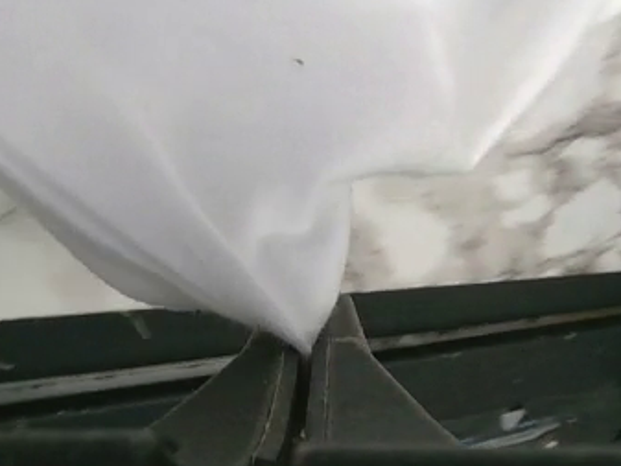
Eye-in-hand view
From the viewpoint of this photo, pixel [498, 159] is 11 inches away.
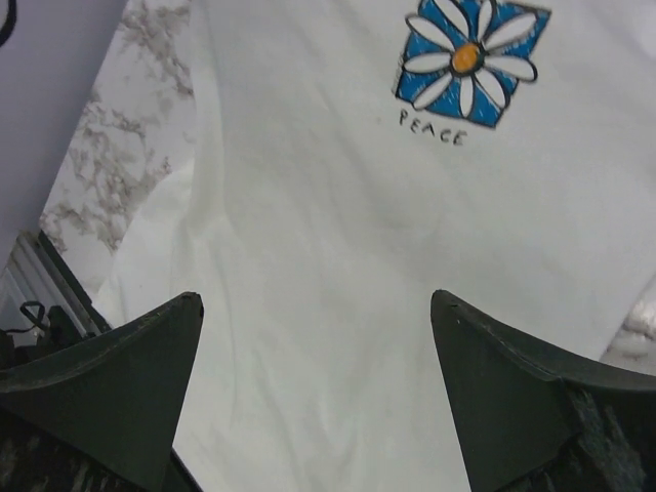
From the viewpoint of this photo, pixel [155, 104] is 20 inches away.
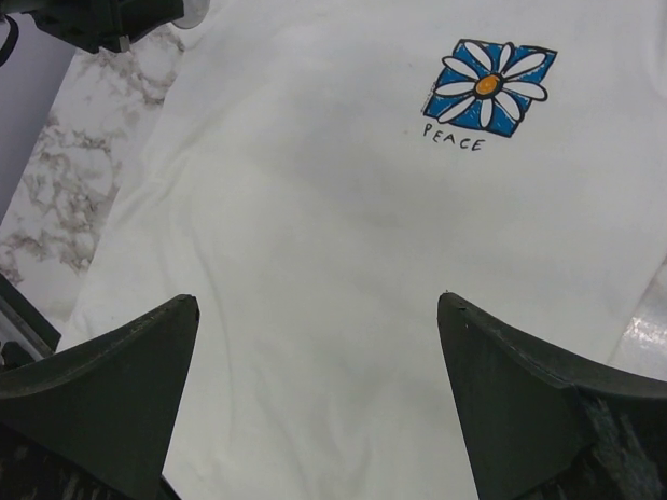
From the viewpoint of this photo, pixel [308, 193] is 15 inches away.
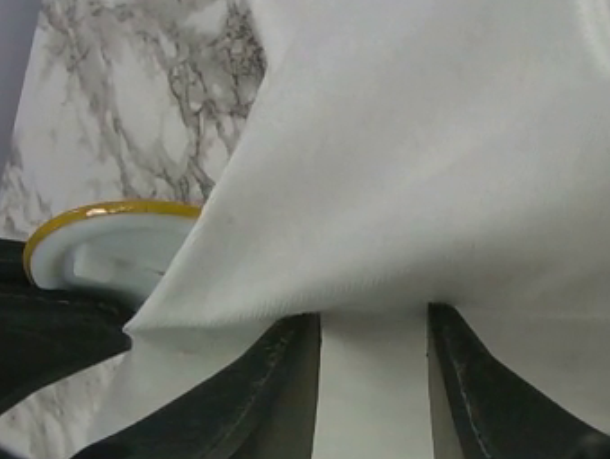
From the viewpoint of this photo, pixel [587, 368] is 7 inches away.
